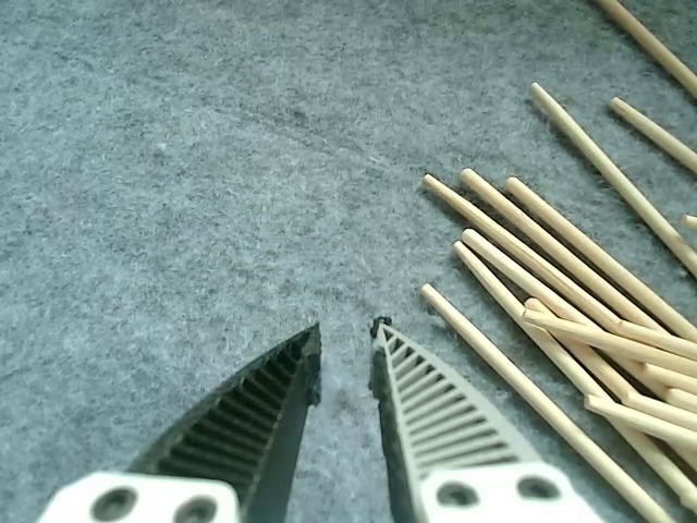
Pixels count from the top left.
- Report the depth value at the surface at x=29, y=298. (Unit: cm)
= 18.1
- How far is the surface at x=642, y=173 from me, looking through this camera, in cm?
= 18.8
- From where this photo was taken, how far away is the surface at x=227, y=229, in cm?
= 18.9
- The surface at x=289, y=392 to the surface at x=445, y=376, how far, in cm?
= 3.5
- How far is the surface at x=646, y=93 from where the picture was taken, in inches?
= 8.0
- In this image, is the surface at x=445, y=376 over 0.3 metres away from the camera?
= No
